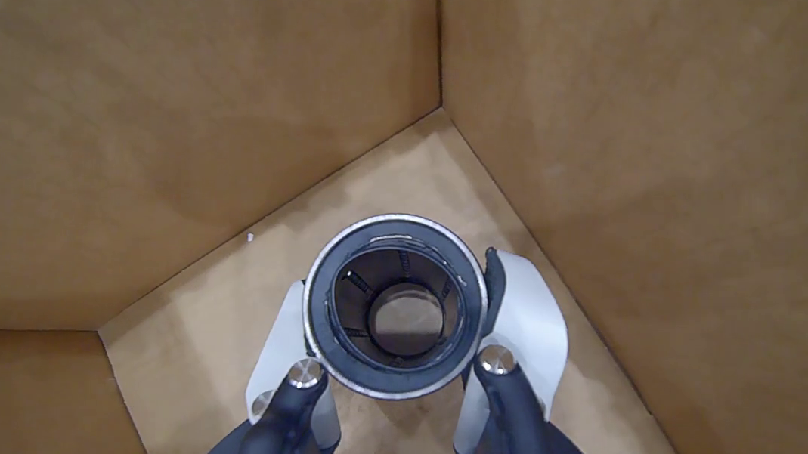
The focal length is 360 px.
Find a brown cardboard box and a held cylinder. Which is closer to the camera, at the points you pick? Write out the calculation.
Brown cardboard box: pixel (620, 124), depth ≈ 7.7 cm
Held cylinder: pixel (394, 253), depth ≈ 10.5 cm
Comparison: 7.7 < 10.5
Answer: brown cardboard box
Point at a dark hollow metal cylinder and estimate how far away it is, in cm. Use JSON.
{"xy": [338, 359], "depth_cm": 9.7}
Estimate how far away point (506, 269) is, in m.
0.11
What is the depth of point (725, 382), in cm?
9.2
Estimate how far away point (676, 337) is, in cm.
10.2
